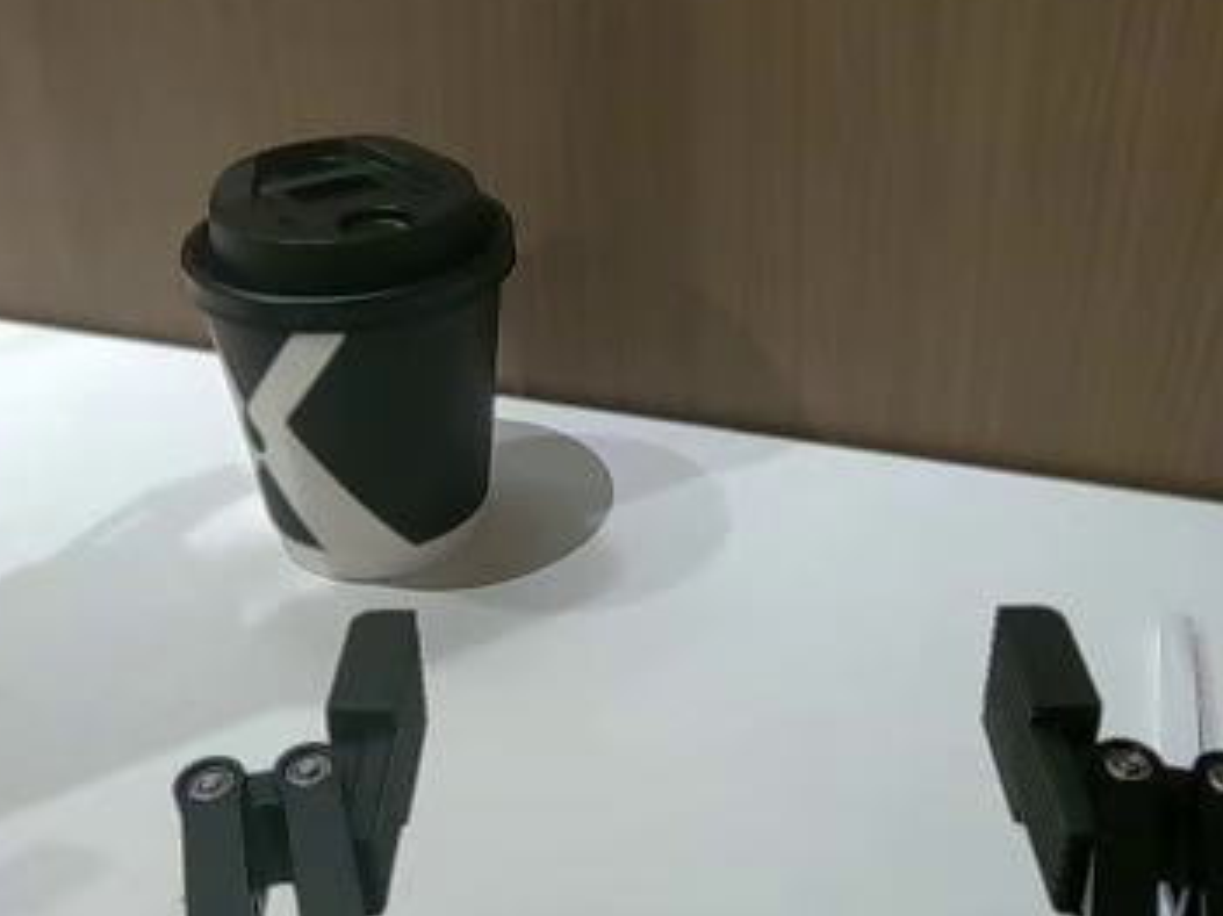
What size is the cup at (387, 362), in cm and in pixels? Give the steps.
Real size ≈ 12.3 cm
Edge pixels: (310, 139), (452, 547)
Apparent size = √((452 − 310)² + (547 − 139)²) = 432 px
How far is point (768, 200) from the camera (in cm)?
42.5
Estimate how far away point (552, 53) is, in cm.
42.5
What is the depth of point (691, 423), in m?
0.470
